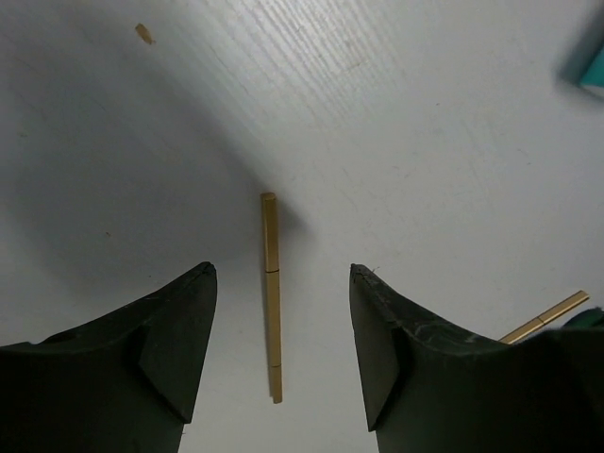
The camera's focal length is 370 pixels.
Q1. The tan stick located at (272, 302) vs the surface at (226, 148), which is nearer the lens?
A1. The surface at (226, 148)

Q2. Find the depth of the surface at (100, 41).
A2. 0.118 meters

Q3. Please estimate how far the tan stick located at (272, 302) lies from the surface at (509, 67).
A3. 0.158 meters

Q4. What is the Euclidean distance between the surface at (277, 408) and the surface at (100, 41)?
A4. 0.237 meters

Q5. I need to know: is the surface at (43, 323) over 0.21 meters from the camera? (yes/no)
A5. No

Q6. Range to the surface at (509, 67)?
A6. 0.163 meters

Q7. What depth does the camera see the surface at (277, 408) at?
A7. 0.258 meters

